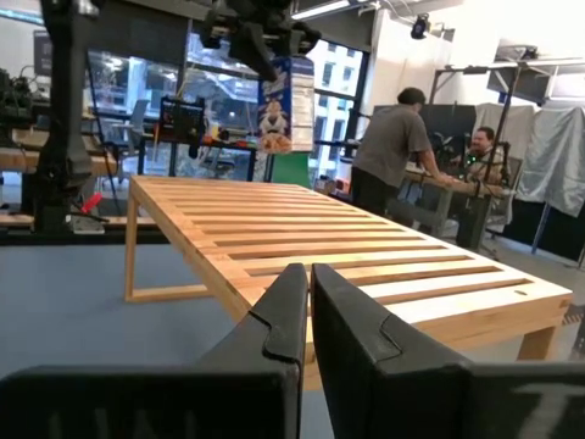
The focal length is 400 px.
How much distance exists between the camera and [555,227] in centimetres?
377.6

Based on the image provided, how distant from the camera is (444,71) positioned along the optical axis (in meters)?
4.33

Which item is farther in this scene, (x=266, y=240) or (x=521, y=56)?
(x=521, y=56)

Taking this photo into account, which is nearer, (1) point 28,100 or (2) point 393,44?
(1) point 28,100

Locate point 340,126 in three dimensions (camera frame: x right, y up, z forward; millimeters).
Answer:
(561, 1099, 4712)

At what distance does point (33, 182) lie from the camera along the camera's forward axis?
2.132 ft

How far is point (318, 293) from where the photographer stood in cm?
9.0

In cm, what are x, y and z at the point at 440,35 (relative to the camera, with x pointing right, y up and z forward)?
(159.9, 198.6, 433.1)

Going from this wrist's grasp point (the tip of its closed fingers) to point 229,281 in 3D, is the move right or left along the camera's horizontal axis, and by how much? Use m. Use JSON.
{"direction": "left", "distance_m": 0.042}

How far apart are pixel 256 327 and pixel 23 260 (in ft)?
2.12

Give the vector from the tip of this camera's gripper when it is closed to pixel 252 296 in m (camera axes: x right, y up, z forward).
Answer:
(-0.028, -0.023, 0.101)

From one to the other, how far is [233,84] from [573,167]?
334.8 cm

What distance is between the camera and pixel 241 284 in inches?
8.78

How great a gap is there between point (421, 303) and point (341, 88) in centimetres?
463.8

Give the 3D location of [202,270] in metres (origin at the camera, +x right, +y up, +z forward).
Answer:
(-0.058, -0.033, 0.255)

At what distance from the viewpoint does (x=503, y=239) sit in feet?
13.85

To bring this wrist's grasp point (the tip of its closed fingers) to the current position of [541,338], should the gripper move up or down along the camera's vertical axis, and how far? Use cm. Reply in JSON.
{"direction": "down", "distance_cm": 7.3}

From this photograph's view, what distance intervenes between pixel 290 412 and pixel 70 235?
0.77m

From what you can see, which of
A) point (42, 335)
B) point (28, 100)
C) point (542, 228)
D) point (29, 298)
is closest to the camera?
point (42, 335)

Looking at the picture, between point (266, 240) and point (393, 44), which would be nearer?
point (266, 240)

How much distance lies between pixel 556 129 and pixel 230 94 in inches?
125.26

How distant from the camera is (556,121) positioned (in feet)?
12.12

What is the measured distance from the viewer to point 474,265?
1.083 ft

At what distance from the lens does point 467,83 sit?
432.6cm

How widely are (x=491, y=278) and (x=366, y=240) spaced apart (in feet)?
0.34

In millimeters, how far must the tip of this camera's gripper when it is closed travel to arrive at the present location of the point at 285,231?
236

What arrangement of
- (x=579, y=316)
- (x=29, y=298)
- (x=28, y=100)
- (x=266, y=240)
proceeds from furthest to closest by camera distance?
(x=579, y=316) → (x=28, y=100) → (x=29, y=298) → (x=266, y=240)
